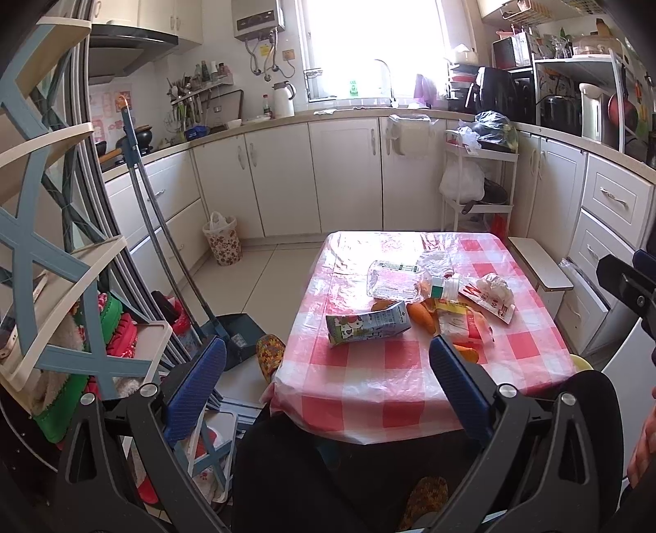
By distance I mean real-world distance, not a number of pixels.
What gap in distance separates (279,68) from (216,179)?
0.971 m

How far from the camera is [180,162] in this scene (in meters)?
1.212

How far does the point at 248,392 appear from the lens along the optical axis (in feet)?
2.527

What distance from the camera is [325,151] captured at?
126.3 cm

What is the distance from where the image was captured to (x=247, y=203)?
58.18 inches

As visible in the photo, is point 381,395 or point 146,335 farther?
point 146,335

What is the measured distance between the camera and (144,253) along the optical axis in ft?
3.229

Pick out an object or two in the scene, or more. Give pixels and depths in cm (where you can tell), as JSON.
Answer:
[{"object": "squashed clear plastic bottle", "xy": [394, 279]}, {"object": "crushed milk carton", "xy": [367, 324], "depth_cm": 35.4}, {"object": "red-and-white checked cloth", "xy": [369, 393], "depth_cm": 30.3}, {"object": "bag", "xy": [222, 240], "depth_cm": 140.7}, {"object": "shelf rack", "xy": [53, 262]}]

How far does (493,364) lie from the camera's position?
0.302 meters

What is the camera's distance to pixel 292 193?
1424 millimetres

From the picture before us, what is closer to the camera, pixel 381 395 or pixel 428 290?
pixel 381 395

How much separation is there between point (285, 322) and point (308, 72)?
1.724 meters

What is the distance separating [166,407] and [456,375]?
4.18 inches

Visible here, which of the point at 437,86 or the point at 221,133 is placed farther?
the point at 437,86

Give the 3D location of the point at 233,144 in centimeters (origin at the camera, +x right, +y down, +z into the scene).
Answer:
(-53.6, -70.7, 126.9)

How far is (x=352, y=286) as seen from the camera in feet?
1.684

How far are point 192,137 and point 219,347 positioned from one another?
1.745m

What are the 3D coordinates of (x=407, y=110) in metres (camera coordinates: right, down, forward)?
(0.417, -0.795, 1.058)
